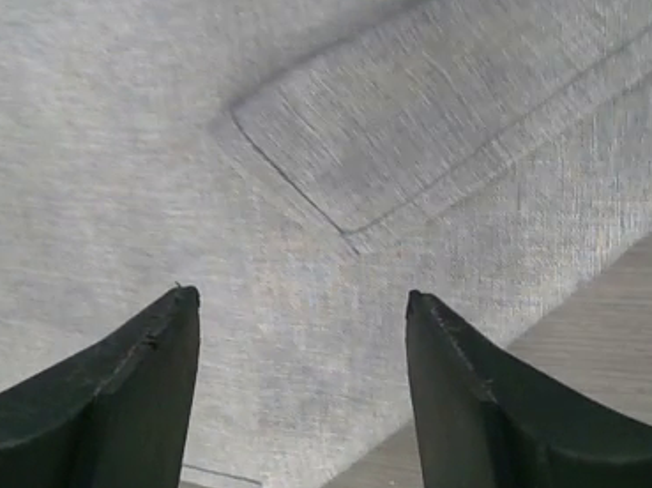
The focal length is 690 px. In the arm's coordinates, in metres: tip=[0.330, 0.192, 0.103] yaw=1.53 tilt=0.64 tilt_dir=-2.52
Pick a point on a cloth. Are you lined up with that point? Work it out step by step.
Cloth: pixel (303, 61)
Going straight down, the gripper lands at: (416, 188)
Error right in the image: about -0.039 m
Error up in the image: about 0.037 m
Image right, in the arm's axes = (cos(yaw), sin(yaw)) = (cos(1.53), sin(1.53)) = (0.041, 0.999)
Image up, in the arm's axes = (-sin(yaw), cos(yaw)) = (-0.999, 0.041)
Move = error right * image right + error up * image up = -0.039 * (0.041, 0.999) + 0.037 * (-0.999, 0.041) = (-0.039, -0.037) m
Target = tip + move = (0.330, 0.192) + (-0.039, -0.037) = (0.291, 0.155) m
Distance to move = sqrt((-0.039)^2 + (-0.037)^2) = 0.054 m
Lined up (within 0.02 m)? 0.054 >= 0.02, so no
